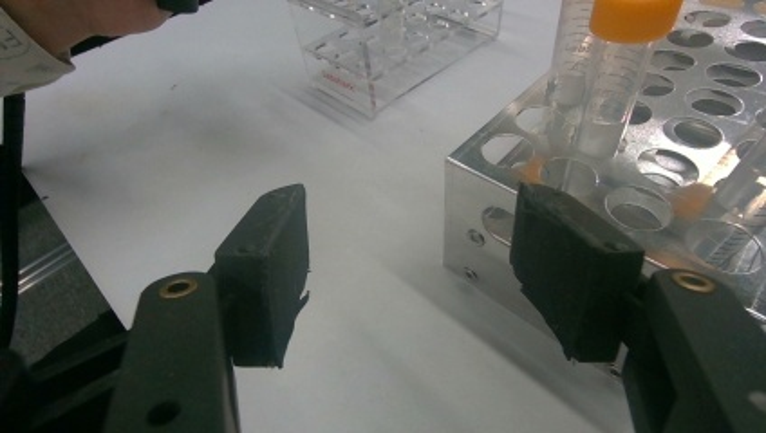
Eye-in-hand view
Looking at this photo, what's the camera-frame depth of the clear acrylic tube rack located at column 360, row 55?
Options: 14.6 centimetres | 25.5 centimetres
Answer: 25.5 centimetres
